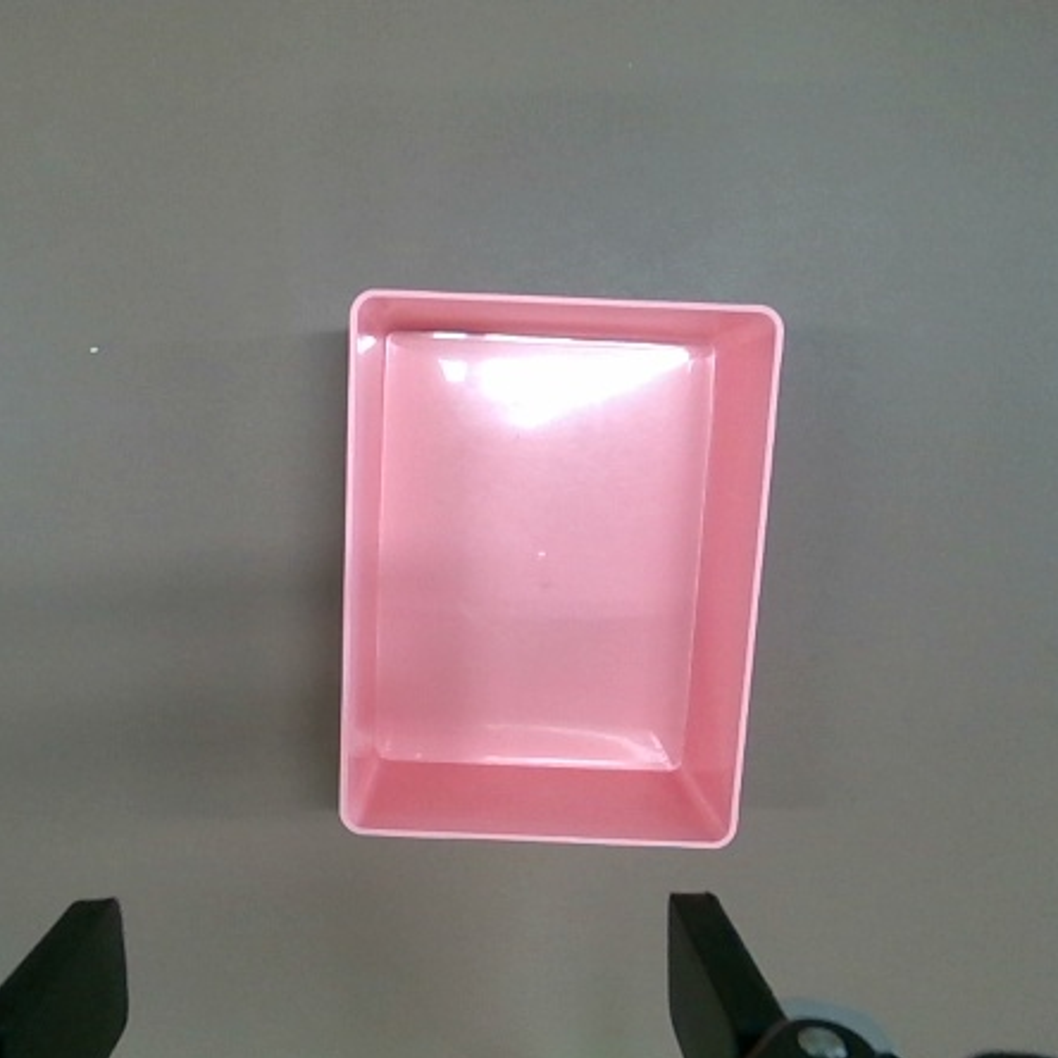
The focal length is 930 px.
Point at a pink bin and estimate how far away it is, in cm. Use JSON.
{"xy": [561, 453], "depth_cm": 62.0}
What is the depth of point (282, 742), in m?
0.657
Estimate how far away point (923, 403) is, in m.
0.607
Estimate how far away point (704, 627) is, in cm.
62.4
